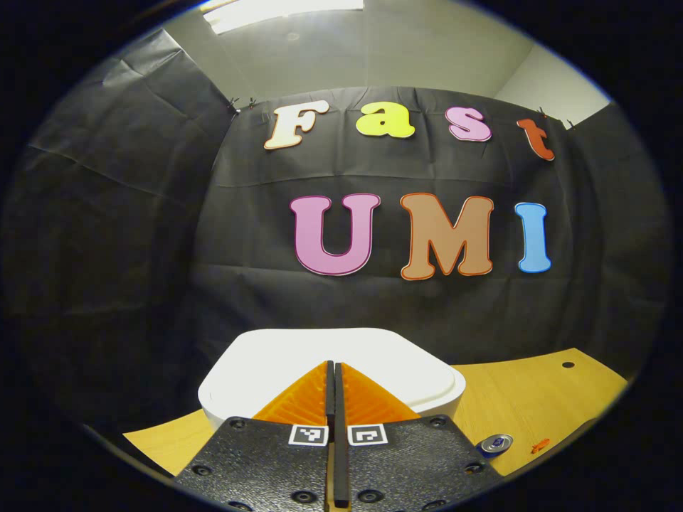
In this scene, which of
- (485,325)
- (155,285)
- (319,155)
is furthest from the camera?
(319,155)

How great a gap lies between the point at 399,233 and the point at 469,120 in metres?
0.653

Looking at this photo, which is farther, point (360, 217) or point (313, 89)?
point (313, 89)

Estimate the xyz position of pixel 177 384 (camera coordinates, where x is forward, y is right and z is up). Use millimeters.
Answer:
(530, -599, -539)

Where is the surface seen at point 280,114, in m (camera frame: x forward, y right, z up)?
(0.828, -0.276, 0.756)

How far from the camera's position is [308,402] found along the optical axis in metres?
0.091

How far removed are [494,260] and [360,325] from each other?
1.664 feet

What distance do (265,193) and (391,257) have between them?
51.4 centimetres

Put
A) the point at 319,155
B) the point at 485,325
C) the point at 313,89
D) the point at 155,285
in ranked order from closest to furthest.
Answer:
the point at 155,285 < the point at 485,325 < the point at 319,155 < the point at 313,89

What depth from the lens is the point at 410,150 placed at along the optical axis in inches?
26.97

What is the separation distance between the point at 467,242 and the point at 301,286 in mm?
559

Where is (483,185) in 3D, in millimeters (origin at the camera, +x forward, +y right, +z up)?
(614, 479, 270)

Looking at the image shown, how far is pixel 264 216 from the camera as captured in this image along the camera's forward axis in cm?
75.5

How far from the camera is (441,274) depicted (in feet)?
2.126

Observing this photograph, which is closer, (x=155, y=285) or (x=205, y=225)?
(x=155, y=285)

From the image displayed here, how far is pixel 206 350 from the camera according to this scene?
78.0 cm

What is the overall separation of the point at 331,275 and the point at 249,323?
1.282ft

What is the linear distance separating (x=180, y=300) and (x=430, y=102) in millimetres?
1367

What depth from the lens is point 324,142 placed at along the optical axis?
0.749 meters

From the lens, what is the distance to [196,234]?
756 mm

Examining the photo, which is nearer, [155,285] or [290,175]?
[155,285]

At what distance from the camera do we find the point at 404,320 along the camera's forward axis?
67.1cm

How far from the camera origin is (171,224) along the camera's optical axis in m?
0.589
